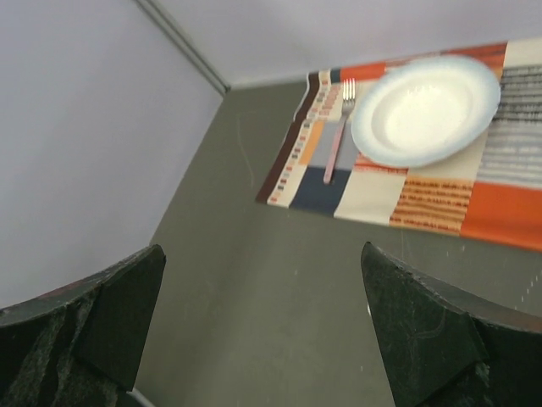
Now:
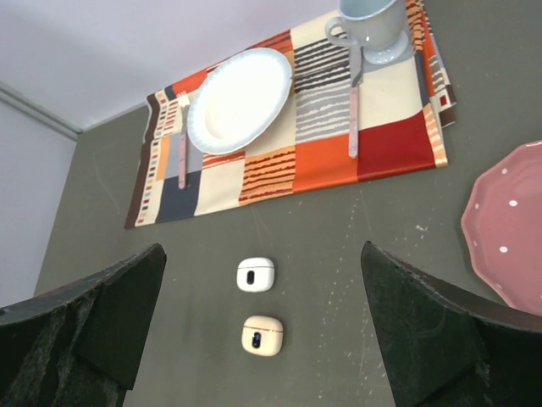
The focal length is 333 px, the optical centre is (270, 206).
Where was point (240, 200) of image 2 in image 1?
[391, 219]
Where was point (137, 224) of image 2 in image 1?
[269, 201]
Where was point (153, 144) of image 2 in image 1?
[304, 125]
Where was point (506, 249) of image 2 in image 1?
out of view
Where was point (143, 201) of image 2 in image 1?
[280, 180]
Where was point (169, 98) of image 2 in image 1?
[332, 81]
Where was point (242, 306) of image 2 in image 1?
[365, 330]
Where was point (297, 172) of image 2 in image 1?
[469, 213]
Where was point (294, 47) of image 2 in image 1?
[504, 65]
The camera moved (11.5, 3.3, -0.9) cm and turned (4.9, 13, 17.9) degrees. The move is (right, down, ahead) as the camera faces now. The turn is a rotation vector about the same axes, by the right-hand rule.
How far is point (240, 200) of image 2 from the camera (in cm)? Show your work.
In image 1: (391, 219)
Lens distortion: small
Without the rotation = (391, 219) rotated by (-4.9, -13, -17.9) degrees = (315, 221)
Parallax in x = 315 − 240 = 75 px
Pixels from centre = 315 − 270 = 45 px
Depth = (focal length × move right − pixels from centre × move ahead) / parallax = (333 × 11.5 − 45 × (-0.9)) / 75 = (3829.5 − (-40.5)) / 75 = 3870 / 75 = 51.6 cm
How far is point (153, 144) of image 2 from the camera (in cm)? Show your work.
In image 1: (304, 125)
Lens distortion: small
Without the rotation = (304, 125) rotated by (-4.9, -13, -17.9) degrees = (207, 159)
Parallax in x = 207 − 153 = 54 px
Pixels from centre = 207 − 270 = -63 px
Depth = (focal length × move right − pixels from centre × move ahead) / parallax = (333 × 11.5 − (-63) × (-0.9)) / 54 = (3829.5 − 56.7) / 54 = 3772.8 / 54 = 69.9 cm
